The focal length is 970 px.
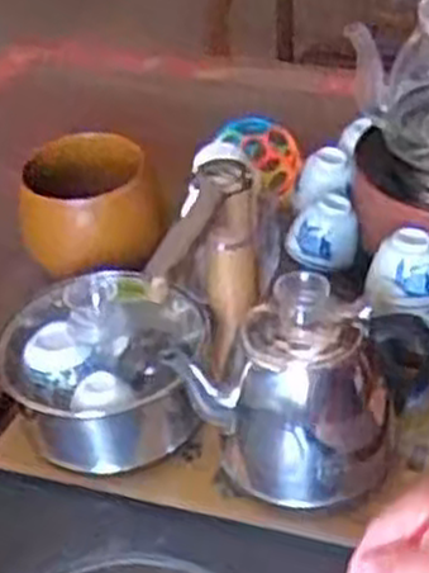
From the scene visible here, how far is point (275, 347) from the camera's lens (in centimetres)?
68.0

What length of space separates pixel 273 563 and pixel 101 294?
0.800 ft

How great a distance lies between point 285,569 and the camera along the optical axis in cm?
70.2

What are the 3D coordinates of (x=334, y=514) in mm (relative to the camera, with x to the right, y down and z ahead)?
(91, 173, 721)

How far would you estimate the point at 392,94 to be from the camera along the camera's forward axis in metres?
0.839

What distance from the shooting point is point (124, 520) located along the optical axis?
2.475 ft

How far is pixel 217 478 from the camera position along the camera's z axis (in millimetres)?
760

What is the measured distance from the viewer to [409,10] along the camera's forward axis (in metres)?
2.223

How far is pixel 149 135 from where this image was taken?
145.6cm

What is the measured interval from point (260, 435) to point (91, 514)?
0.152 metres

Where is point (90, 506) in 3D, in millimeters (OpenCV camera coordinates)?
(-99, 176, 770)

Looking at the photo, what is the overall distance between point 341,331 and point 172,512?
0.197 m

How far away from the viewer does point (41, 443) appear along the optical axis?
0.781 metres

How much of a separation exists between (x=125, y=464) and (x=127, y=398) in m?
0.061

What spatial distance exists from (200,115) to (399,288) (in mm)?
665

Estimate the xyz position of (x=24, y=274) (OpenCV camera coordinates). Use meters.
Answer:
(-0.210, -0.012, 1.095)

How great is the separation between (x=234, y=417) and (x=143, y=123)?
0.796 metres

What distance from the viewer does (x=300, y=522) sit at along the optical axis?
2.364ft
